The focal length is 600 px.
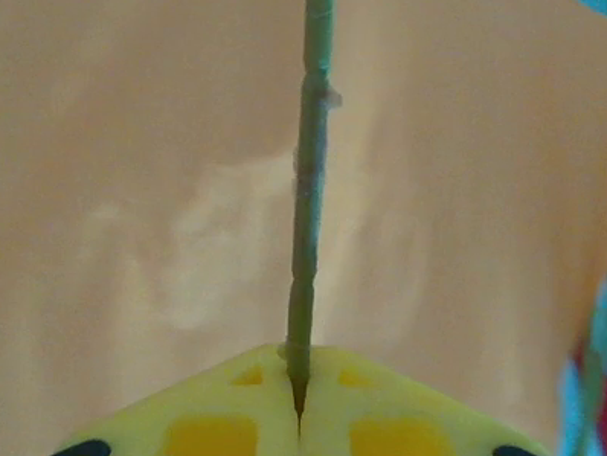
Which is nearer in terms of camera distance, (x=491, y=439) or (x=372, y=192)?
(x=491, y=439)

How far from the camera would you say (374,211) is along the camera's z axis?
0.883 feet

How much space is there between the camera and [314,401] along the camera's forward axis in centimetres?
7.5

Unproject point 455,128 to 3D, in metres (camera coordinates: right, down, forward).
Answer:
(0.076, -0.050, 0.297)

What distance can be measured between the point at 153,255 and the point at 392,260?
0.110 metres

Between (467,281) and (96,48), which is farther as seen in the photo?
(467,281)

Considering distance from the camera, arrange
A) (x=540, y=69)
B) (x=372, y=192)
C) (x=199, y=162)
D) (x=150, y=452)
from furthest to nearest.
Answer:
(x=540, y=69) > (x=372, y=192) > (x=199, y=162) > (x=150, y=452)

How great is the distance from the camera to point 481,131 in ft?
1.008

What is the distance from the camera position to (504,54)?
322mm

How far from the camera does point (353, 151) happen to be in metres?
0.265

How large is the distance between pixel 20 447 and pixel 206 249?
0.295 ft

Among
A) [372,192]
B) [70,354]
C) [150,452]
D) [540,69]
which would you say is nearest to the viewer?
[150,452]

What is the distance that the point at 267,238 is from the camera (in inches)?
9.55

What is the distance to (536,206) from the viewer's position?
32.5 centimetres

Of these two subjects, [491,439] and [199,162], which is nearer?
[491,439]

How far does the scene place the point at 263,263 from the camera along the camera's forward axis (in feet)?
0.790

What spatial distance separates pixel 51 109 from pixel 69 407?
0.102m

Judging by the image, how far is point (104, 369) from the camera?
0.682 ft

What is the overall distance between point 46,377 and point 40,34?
117 mm

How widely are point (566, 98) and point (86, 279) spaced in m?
0.285

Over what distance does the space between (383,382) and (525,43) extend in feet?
0.993

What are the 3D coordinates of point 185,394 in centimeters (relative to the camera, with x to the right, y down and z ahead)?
(-1.5, 2.1, 7.7)

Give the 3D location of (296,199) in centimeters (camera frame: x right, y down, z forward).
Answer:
(-0.3, -1.2, 24.4)
